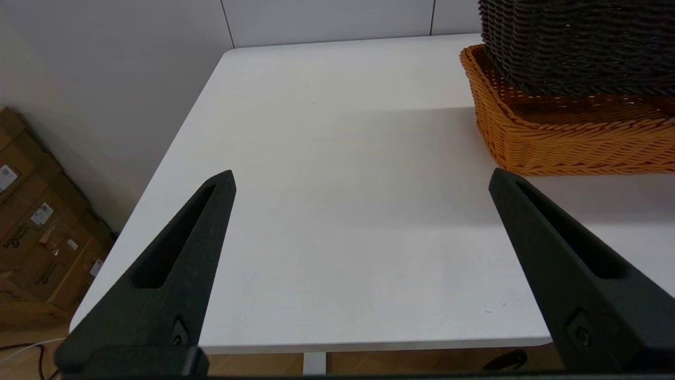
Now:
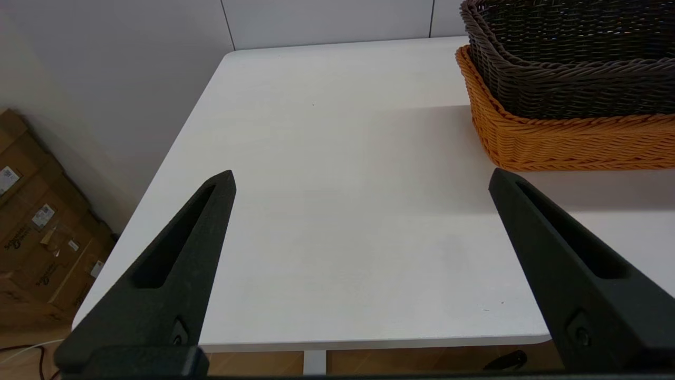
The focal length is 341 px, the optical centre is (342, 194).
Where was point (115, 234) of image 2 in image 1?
[114, 233]
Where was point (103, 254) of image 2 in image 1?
[102, 252]
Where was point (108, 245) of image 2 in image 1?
[107, 244]
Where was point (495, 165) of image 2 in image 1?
[498, 167]
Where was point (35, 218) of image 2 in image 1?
[33, 217]
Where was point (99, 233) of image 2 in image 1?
[99, 232]
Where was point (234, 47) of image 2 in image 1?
[233, 45]
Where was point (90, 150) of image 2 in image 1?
[89, 149]
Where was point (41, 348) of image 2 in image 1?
[40, 347]
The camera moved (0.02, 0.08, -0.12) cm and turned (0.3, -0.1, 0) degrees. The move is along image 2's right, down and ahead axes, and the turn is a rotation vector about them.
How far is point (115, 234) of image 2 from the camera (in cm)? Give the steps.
Match in image 1: (114, 233)
Lens distortion: small
Without the rotation = (114, 233) rotated by (-0.3, 0.1, 0) degrees = (115, 235)
Shift in y = 235 - 234 = 1 px, too small to triangulate
Depth by eye: about 114.2 cm
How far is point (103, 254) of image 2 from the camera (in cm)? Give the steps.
Match in image 1: (102, 252)
Lens distortion: small
Without the rotation = (102, 252) rotated by (-0.3, 0.1, 0) degrees = (103, 254)
Shift in x = 103 - 103 = 0 px, too small to triangulate
Depth by eye: about 109.6 cm
